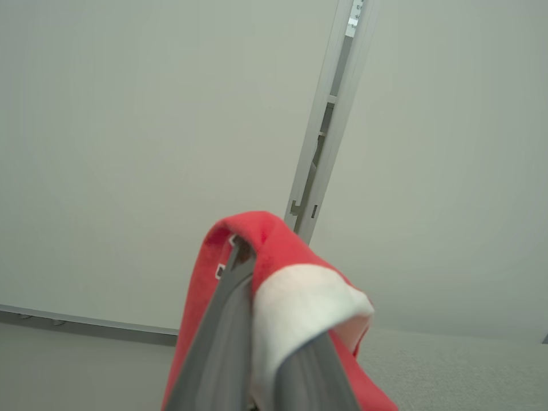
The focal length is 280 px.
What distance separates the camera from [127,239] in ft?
2.153

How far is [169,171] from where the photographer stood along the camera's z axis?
628 mm

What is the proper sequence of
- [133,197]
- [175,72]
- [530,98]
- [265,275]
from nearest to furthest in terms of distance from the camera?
[265,275] < [175,72] < [133,197] < [530,98]

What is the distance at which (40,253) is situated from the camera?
0.632 meters

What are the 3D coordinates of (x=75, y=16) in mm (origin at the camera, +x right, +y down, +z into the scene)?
(-391, -376, 506)

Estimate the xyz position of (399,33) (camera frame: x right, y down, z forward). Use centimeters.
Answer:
(27.3, -37.6, 62.2)

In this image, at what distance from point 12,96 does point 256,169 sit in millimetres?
542

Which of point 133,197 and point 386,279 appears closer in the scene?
point 133,197

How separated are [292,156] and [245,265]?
1.952ft

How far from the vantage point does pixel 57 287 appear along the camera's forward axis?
663 millimetres

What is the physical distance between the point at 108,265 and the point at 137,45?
1.676 ft

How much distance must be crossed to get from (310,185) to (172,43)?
43.8cm

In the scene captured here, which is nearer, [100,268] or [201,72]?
[201,72]

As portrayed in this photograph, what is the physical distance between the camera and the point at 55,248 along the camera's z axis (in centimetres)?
63.5

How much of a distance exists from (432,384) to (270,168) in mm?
486

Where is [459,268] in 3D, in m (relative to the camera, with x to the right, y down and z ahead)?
(0.520, 0.176, 0.820)

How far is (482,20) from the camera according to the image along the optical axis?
63.8 centimetres

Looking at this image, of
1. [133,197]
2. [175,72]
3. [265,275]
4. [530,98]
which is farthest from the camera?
[530,98]

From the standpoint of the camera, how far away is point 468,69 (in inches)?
26.21

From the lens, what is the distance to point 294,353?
63 millimetres

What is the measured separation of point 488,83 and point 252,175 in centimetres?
59.9

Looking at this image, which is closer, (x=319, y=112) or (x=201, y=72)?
(x=201, y=72)

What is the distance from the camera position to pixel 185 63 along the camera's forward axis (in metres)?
0.570
